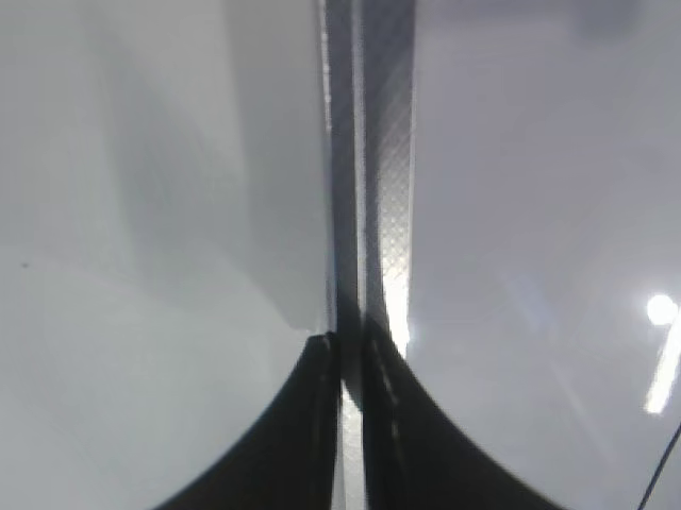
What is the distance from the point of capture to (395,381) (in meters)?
0.094

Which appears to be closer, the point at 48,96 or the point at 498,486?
the point at 498,486

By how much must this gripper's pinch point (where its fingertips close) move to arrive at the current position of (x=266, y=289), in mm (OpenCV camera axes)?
(-20, -23, 5)

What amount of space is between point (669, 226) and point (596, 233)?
18mm

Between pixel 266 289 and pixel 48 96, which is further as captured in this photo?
pixel 266 289

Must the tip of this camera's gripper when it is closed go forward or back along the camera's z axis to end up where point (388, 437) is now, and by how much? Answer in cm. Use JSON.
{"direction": "back", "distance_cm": 4.2}

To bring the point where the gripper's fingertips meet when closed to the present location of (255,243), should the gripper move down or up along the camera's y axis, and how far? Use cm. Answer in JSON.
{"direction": "up", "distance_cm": 3.4}

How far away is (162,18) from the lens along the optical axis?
9.6cm

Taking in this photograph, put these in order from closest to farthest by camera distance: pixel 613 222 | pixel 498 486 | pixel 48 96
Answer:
pixel 498 486 < pixel 48 96 < pixel 613 222

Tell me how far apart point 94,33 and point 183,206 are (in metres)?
0.037

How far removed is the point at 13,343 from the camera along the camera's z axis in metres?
0.126

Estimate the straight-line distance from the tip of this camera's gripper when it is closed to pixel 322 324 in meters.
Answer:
0.019

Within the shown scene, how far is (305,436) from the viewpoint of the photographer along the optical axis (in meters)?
0.077

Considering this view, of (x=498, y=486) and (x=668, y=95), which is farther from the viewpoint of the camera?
(x=668, y=95)

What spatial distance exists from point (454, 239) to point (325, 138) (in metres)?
0.038

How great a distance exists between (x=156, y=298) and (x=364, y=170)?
58mm

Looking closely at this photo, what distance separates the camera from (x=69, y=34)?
9.6 cm

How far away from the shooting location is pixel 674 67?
0.352ft

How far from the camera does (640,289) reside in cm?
13.0

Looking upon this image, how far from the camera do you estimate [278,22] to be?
93 mm

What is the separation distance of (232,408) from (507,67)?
108 millimetres

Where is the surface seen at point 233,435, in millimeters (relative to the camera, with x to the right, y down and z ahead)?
(-30, 55, 146)

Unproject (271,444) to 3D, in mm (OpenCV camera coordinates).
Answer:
(-10, 30, 75)

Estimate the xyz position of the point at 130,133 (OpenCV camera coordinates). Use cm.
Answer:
(-4.2, -2.1, 10.5)

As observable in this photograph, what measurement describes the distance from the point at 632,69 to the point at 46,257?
0.130 meters

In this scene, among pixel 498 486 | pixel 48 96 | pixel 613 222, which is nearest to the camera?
pixel 498 486

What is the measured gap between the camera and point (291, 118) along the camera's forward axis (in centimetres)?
10.2
